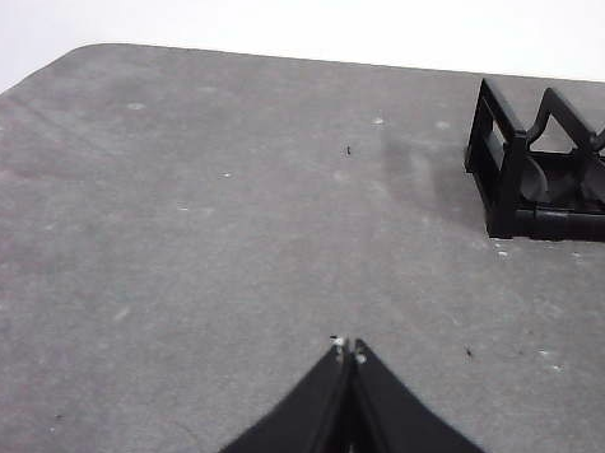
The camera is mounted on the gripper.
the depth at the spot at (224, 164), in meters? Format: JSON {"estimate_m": 0.476}
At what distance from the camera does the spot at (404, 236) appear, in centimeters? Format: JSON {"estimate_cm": 39.4}
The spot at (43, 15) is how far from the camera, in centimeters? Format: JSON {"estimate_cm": 74.3}
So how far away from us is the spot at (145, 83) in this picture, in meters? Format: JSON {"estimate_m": 0.636}
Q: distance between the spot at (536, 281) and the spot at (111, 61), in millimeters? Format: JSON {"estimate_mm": 546}
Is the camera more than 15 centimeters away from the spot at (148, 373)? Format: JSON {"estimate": true}
